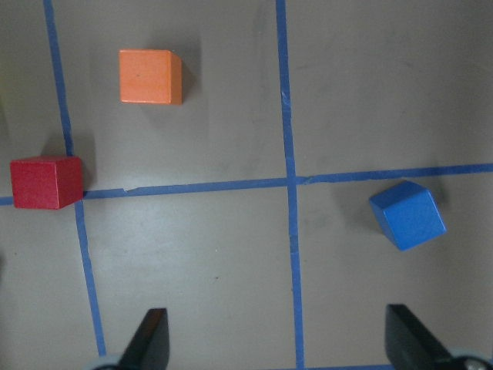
Which way would a fan aimed from the red block at column 47, row 183 at the blue block at column 406, row 212 push the air, left or right as seen by the camera? Answer in JSON.
=> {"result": "right"}
Mirror the photo across its vertical centre line. From the red block at column 47, row 183, which way is the blue block at column 406, row 212 now, left or right? Answer in JSON.
=> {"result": "left"}
